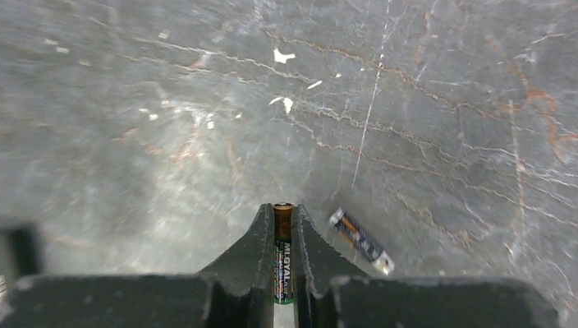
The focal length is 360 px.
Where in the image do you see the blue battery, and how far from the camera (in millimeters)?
[360, 241], 181 millimeters

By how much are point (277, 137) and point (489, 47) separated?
120 millimetres

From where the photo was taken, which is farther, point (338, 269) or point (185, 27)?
point (185, 27)

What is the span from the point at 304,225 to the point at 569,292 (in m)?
0.170

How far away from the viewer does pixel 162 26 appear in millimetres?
187

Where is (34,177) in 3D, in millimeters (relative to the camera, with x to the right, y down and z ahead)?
(-139, 8, 192)

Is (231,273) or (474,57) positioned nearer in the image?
(231,273)

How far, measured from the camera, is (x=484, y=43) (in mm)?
184

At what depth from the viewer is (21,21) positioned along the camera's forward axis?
0.620 ft

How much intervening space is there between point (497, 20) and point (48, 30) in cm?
23.6

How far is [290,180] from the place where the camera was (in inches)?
7.43

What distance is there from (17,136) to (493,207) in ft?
0.848

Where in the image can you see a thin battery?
(283, 251)

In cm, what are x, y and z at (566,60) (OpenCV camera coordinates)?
(14.4, -5.4, 18.4)

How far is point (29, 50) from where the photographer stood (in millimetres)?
189

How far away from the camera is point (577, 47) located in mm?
183

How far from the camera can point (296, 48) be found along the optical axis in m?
0.186

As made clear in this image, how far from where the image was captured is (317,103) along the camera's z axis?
7.36 inches
